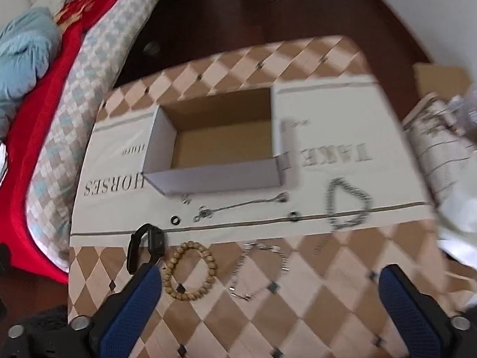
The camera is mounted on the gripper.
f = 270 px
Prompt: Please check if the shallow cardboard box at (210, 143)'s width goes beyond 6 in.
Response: yep

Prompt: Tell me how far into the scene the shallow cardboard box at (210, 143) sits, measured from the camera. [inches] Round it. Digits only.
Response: 16

